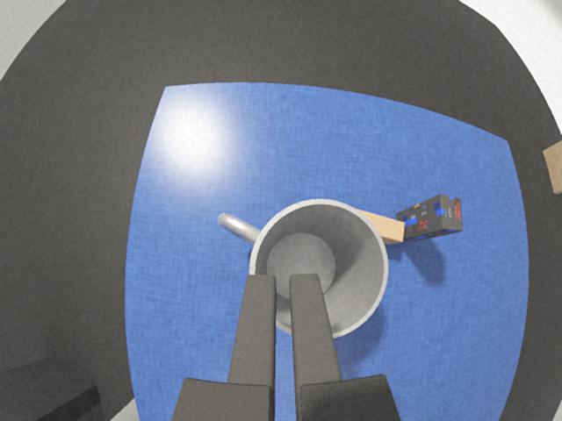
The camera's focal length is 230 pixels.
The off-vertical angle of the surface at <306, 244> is 90 deg.
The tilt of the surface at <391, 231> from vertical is 90 deg.
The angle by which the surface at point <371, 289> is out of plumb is 1 deg.
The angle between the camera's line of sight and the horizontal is 77 deg.
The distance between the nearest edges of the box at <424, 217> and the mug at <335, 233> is 2.7 in.
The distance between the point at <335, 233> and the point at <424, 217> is 3.5 in.
